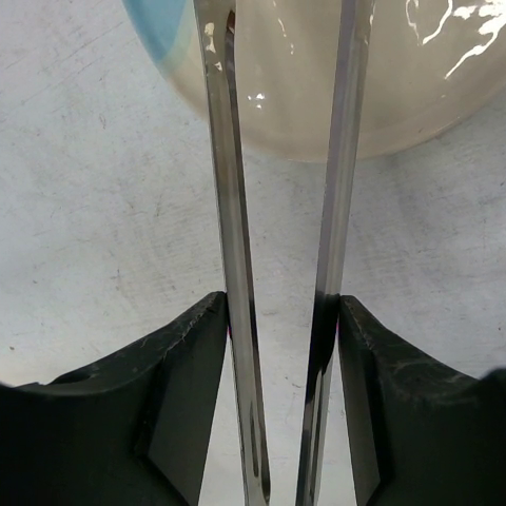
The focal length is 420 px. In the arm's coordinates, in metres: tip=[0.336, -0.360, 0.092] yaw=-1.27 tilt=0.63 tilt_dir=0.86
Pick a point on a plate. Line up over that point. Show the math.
Plate: pixel (444, 55)
Going straight down, the gripper lands at: (341, 239)
Gap right in the image ≈ 0.042 m
Gap up in the image ≈ 0.085 m
Image right, in the arm's axes = (cos(yaw), sin(yaw)) = (cos(-1.27), sin(-1.27)) = (0.296, -0.955)
Image up, in the arm's axes = (-sin(yaw), cos(yaw)) = (0.955, 0.296)
Move = gap right × image right + gap up × image up = 0.042 × (0.296, -0.955) + 0.085 × (0.955, 0.296) = (0.094, -0.015) m
Goal = tip + move = (0.336, -0.360) + (0.094, -0.015) = (0.430, -0.375) m
Length of the move = √(0.094² + (-0.015)²) = 0.095 m
Lined up to begin with (within 0.02 m)? 0.095 ≥ 0.02, so no
